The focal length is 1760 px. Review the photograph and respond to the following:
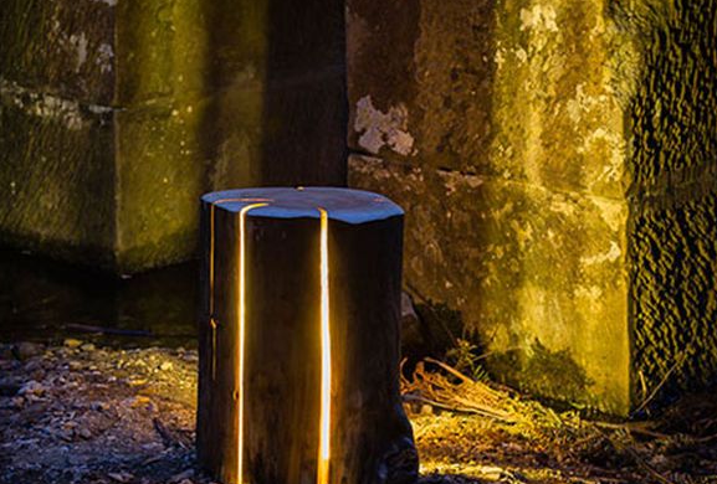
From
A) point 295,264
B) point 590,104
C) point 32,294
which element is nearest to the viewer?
point 295,264

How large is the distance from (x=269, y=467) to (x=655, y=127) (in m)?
1.73

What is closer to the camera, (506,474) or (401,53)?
(506,474)

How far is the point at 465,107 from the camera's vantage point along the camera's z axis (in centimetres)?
536

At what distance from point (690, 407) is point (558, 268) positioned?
1.83 feet

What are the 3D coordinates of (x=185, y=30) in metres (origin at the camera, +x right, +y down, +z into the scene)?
(-0.66, -0.81, 6.75)

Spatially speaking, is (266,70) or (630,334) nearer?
(630,334)

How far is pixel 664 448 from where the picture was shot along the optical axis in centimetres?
477

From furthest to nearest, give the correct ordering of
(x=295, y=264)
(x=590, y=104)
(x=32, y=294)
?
(x=32, y=294) → (x=590, y=104) → (x=295, y=264)

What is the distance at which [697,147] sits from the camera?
5.29 metres

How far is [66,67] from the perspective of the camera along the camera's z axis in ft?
21.9

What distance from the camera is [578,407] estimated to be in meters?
5.24

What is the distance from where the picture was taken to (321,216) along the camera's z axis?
4.00m

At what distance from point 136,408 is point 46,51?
2.20 meters

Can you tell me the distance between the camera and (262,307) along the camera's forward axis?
4.02 meters

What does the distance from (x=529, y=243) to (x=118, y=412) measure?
1.33 meters

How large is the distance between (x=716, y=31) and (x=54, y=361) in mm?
2261

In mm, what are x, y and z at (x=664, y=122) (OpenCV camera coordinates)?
(895, -351, 5166)

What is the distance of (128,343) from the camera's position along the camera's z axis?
585 cm

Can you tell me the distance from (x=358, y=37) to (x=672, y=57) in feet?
3.35

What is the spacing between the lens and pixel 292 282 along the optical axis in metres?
4.00

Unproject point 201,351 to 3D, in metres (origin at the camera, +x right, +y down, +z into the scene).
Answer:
(-0.37, 0.26, 4.20)
